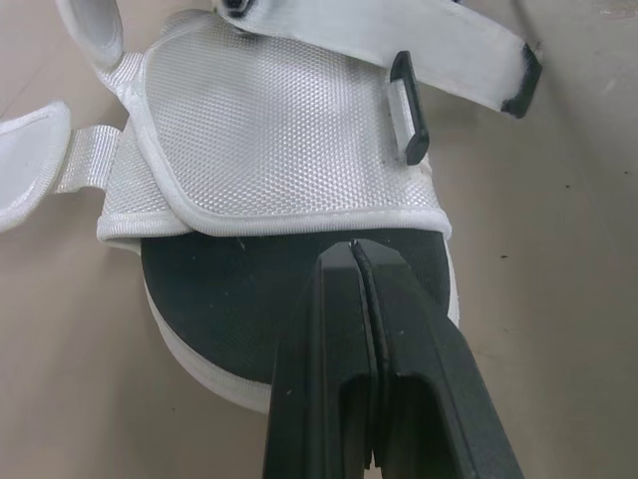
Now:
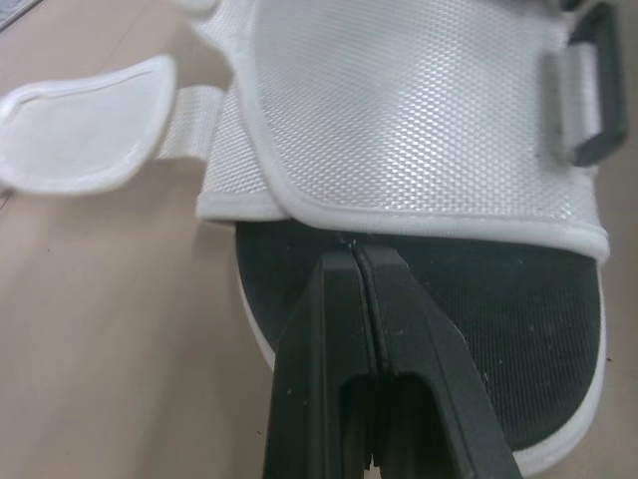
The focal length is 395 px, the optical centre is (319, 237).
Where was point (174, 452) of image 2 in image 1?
out of view
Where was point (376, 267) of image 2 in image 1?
on the gripper
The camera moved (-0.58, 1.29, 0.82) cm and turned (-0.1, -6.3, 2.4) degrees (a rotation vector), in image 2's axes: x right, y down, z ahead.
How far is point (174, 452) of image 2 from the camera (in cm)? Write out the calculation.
Same point in image 1: out of view, so can't triangulate
Depth by eye ≈ 10.2 cm
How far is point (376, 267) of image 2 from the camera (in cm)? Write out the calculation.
Same point in image 1: it moves with the camera, so can't triangulate
Depth by eye ≈ 8.3 cm
